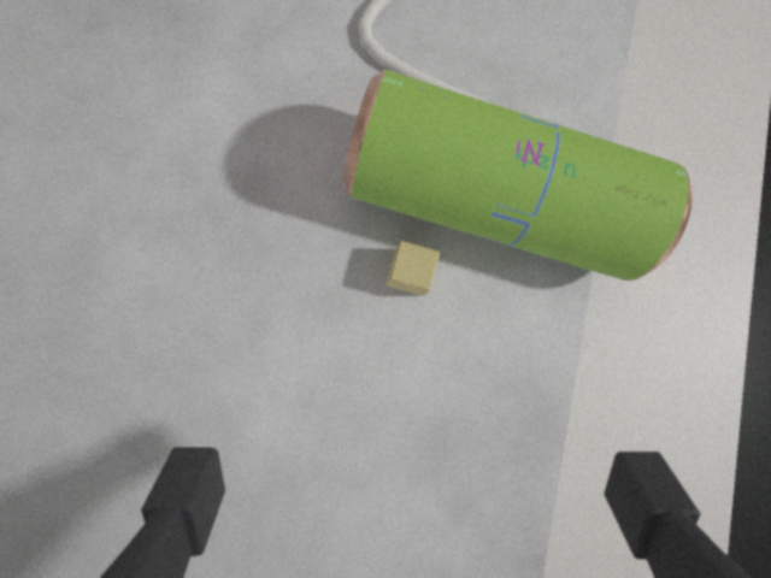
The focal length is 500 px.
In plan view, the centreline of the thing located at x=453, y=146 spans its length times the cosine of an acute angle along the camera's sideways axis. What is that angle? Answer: About 16°.
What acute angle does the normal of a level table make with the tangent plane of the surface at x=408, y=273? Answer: About 90°.
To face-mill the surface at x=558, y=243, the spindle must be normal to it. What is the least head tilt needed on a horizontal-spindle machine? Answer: About 22°.
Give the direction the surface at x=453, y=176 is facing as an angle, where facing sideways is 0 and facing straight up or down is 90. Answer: About 55°.
